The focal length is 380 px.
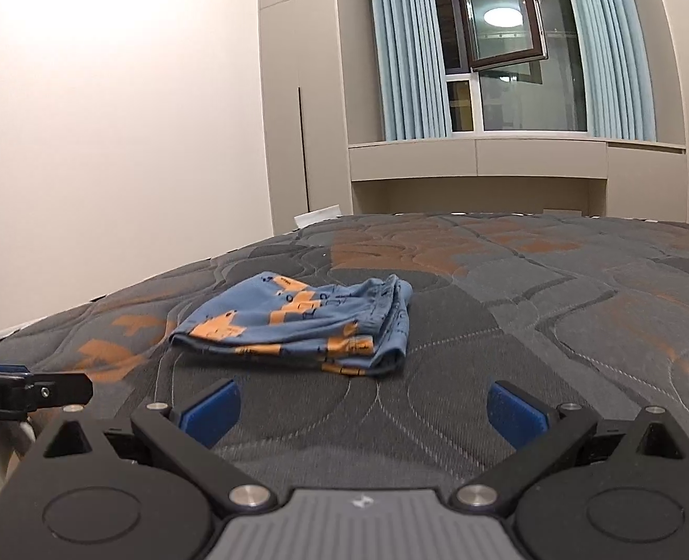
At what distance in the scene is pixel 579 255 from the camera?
0.677 m

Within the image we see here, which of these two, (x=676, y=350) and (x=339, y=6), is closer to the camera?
(x=676, y=350)

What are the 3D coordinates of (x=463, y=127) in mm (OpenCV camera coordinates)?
(792, -1038, 2386)

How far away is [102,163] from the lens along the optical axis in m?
1.389

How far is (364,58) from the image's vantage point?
2.174m

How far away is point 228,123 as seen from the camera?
199.9 centimetres

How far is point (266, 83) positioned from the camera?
2161mm

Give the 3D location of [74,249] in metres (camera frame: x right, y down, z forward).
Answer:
(-1.128, -0.131, 1.317)

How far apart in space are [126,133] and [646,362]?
1906mm

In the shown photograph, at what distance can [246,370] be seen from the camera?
335mm

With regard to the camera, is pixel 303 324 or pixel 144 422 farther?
pixel 303 324

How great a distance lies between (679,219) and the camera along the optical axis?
4.504ft

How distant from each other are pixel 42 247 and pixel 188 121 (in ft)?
3.210

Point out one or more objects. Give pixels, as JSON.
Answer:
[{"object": "curtained window", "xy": [506, 48]}]

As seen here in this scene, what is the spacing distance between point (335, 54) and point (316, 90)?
24.2cm

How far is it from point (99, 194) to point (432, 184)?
1.800 meters

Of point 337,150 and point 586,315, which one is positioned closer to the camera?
point 586,315

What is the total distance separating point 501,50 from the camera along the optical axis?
2.184m
